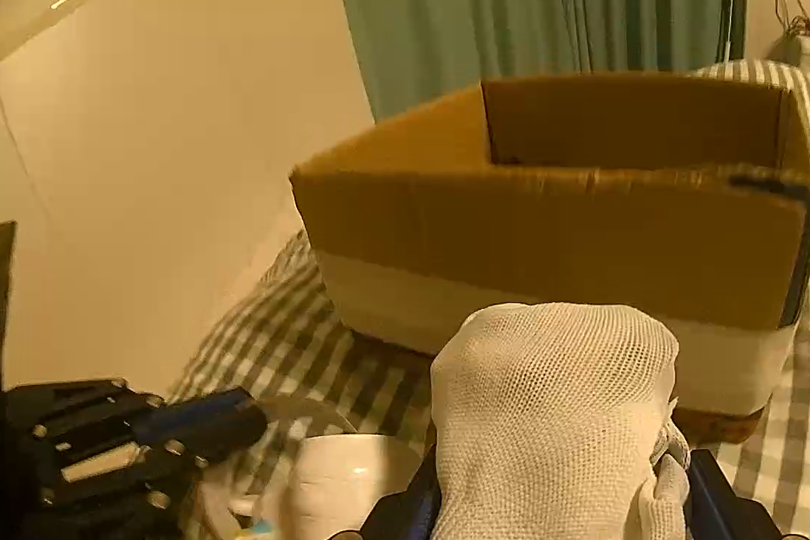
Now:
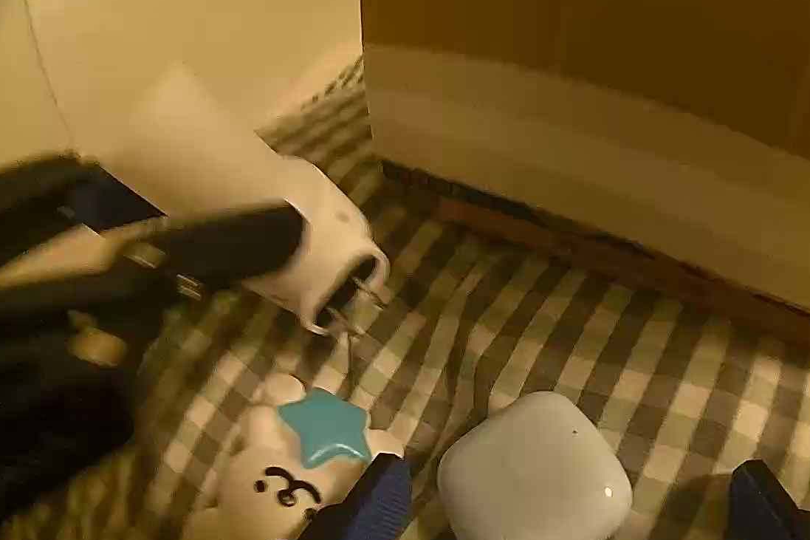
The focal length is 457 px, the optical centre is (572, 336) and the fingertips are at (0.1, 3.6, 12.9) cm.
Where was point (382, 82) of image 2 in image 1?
[333, 281]
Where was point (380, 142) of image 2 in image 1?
[342, 315]
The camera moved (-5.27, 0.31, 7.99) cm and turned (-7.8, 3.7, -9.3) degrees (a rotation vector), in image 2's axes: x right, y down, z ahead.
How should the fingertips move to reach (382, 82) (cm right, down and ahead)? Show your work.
Match in image 1: (333, 281)
Lens distortion: too large to triangulate
Depth by eye ≈ 11.0 cm
Right of the camera ≈ -5.5 cm
Down from the camera ≈ -7.4 cm
Offset = (right, down, depth) - fingertips = (-5.5, -7.4, 11.0) - (0.1, 3.6, 12.9) = (-5.6, -11.0, -1.9) cm
Would the fingertips close on that exact spot? no
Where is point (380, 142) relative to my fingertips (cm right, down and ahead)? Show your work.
Match in image 1: (342, 315)
Lens distortion: too large to triangulate
Depth by eye ≈ 12.9 cm
Right of the camera ≈ -6.2 cm
Down from the camera ≈ -6.3 cm
Offset = (right, down, depth) - fingertips = (-6.2, -6.3, 12.9) - (0.1, 3.6, 12.9) = (-6.3, -9.9, 0.0) cm
Would the fingertips close on that exact spot? no
